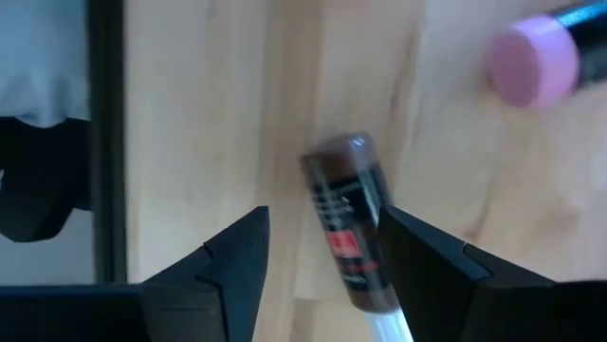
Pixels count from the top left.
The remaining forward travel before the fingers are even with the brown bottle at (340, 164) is 18 millimeters.
